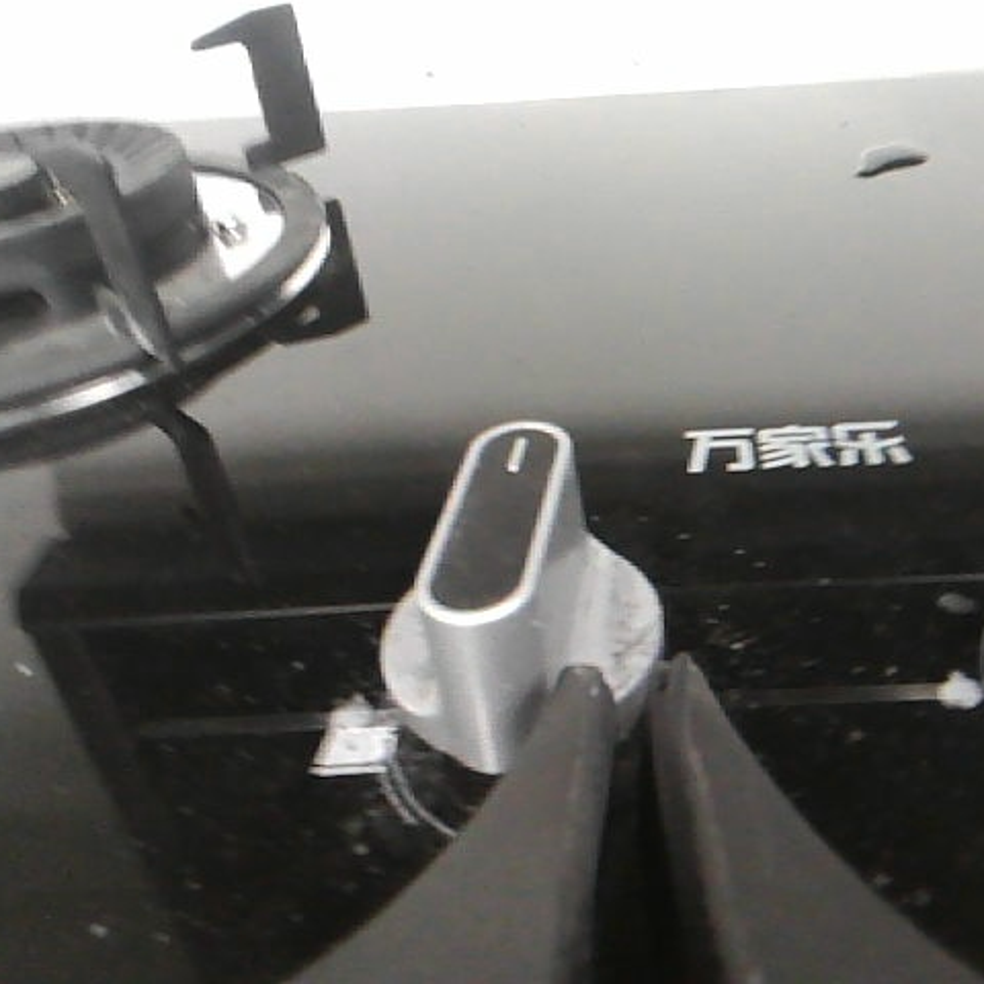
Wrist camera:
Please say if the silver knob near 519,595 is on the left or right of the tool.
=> Left.
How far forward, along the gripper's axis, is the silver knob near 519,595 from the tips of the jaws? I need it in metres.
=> Approximately 0.014 m.
